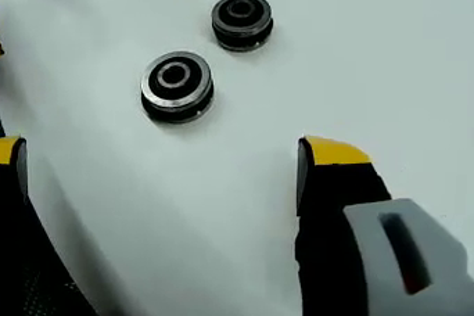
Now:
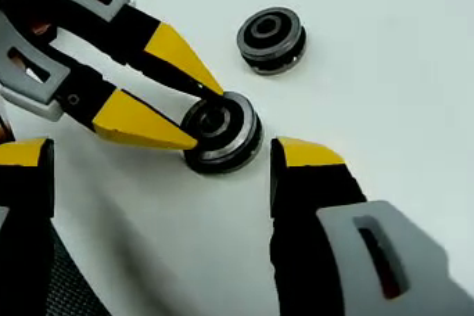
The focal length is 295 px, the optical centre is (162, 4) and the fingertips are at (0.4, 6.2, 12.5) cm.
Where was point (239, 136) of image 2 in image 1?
[192, 94]
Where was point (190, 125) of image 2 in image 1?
[151, 73]
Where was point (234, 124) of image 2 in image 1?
[191, 82]
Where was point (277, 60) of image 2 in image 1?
[242, 40]
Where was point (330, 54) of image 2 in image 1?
[289, 49]
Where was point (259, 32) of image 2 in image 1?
[233, 11]
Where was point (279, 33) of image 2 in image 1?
[250, 18]
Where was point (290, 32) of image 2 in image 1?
[260, 19]
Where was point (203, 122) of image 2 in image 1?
[164, 73]
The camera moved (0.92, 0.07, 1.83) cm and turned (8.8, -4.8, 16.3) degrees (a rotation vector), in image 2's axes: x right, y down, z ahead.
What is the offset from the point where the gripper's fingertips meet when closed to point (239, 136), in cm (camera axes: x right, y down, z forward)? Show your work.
Same point in image 1: (192, 94)
Lens distortion: too large to triangulate
Depth ≈ 12.4 cm
Right of the camera ≈ 3.6 cm
Down from the camera ≈ 6.2 cm
From the fingertips = (right, down, depth) - fingertips = (3.6, 6.2, 12.4) - (0.4, 6.2, 12.5) = (3.2, 0.0, -0.1) cm
Between the fingers? maybe
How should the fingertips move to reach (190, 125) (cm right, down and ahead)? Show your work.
Same point in image 1: (151, 73)
Lens distortion: too large to triangulate
Depth ≈ 14.3 cm
Right of the camera ≈ 1.5 cm
Down from the camera ≈ 6.2 cm
From the fingertips = (right, down, depth) - fingertips = (1.5, 6.2, 14.3) - (0.4, 6.2, 12.5) = (1.1, 0.0, 1.8) cm
Between the fingers? no
